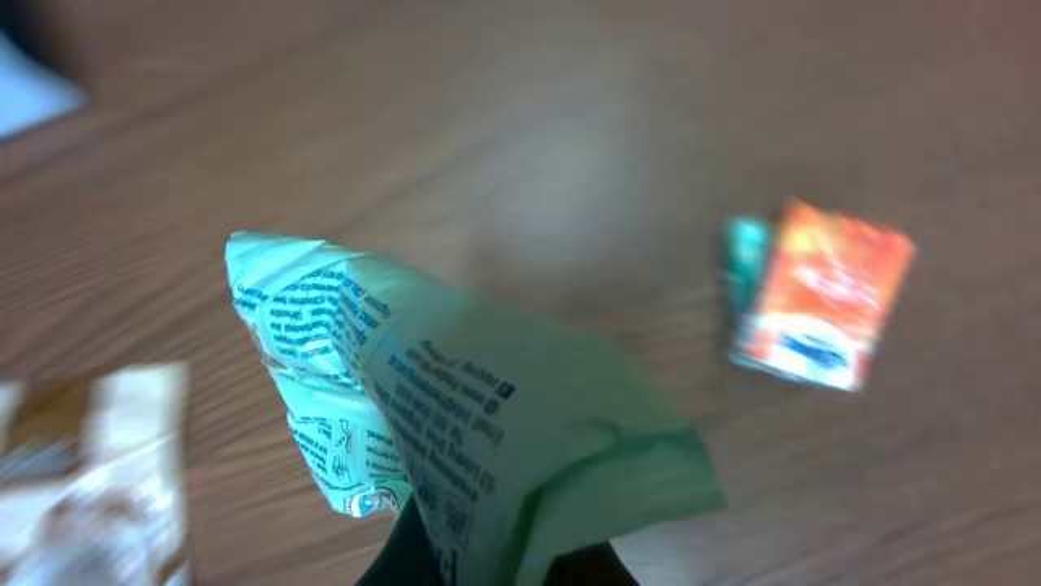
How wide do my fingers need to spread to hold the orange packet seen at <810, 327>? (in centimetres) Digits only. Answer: 6
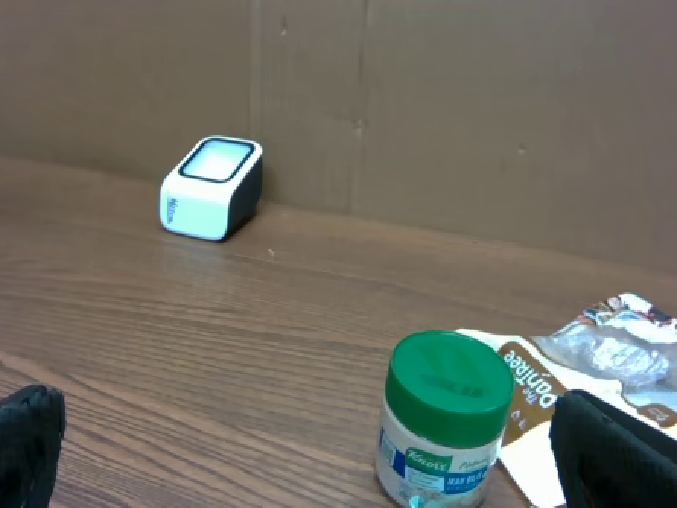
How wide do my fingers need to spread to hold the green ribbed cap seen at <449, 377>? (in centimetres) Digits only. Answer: 6
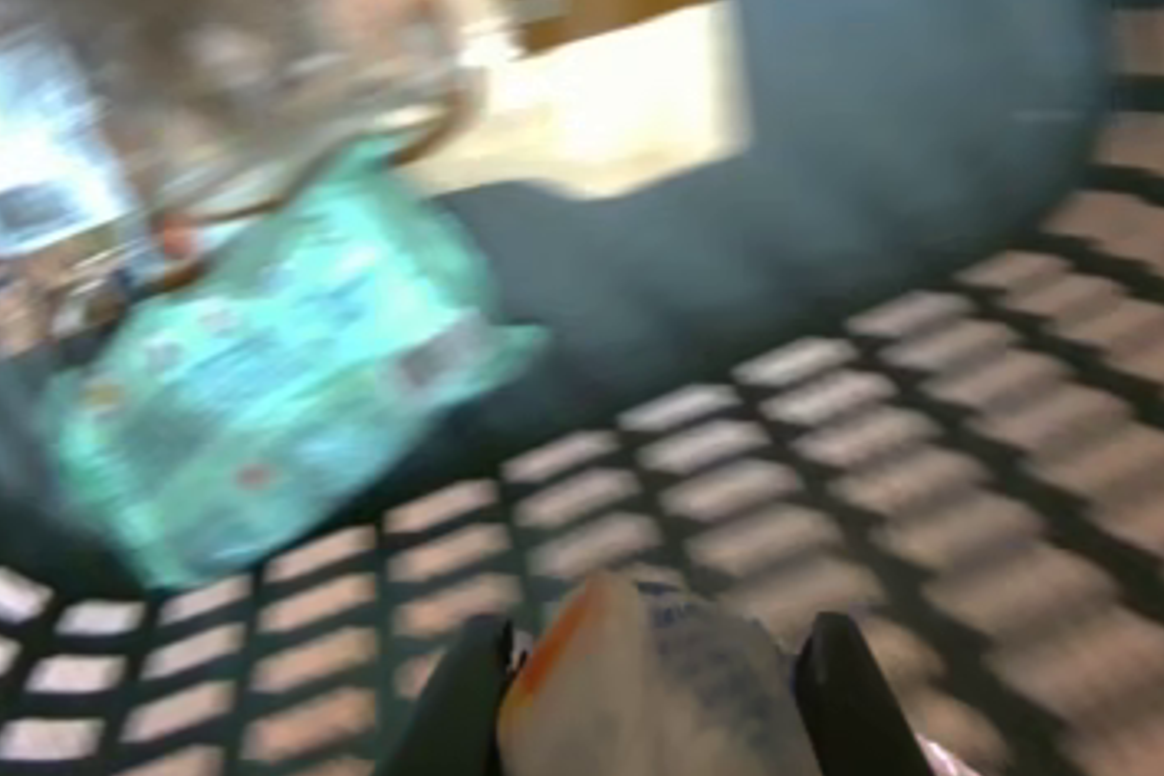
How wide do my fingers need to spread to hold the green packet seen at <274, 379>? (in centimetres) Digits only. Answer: 7
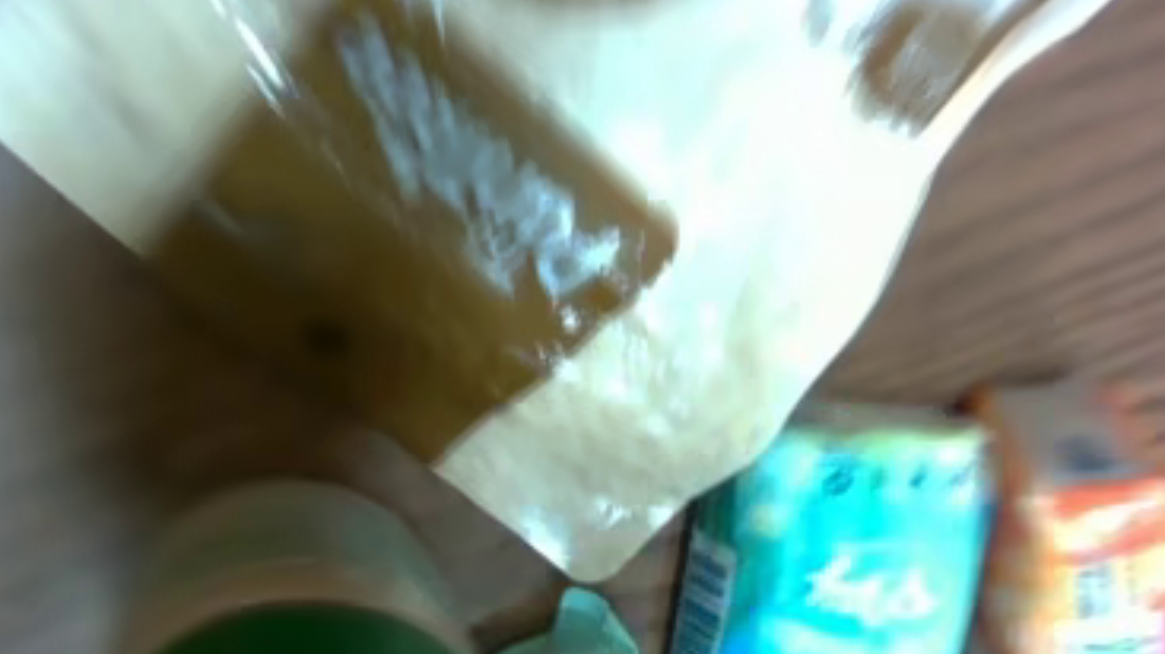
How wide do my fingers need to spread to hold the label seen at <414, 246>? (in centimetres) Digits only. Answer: 7
